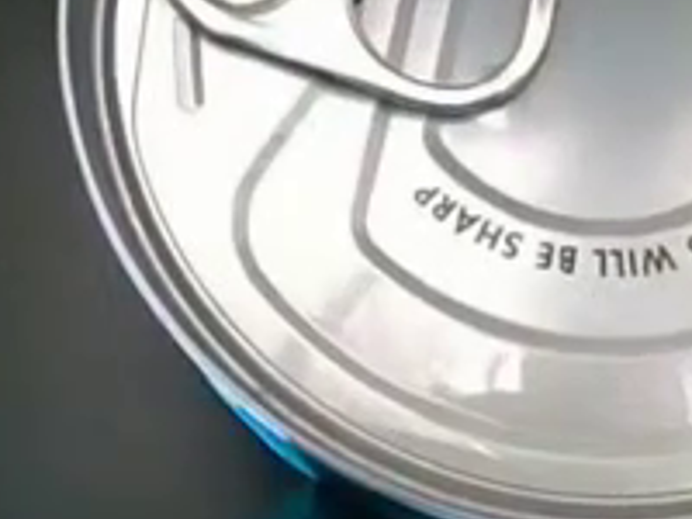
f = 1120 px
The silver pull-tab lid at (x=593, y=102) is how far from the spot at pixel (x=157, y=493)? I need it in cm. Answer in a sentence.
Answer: A straight line from the spot at pixel (x=157, y=493) to the silver pull-tab lid at (x=593, y=102) would be 5.4 cm long.
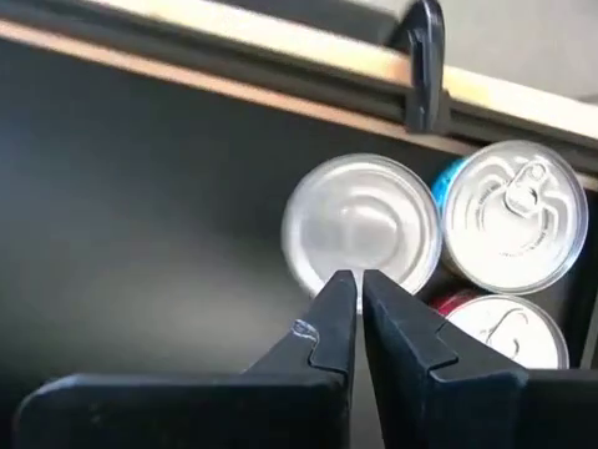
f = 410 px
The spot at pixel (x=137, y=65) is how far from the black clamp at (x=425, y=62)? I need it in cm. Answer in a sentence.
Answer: A straight line from the black clamp at (x=425, y=62) to the spot at pixel (x=137, y=65) would be 16.9 cm long.
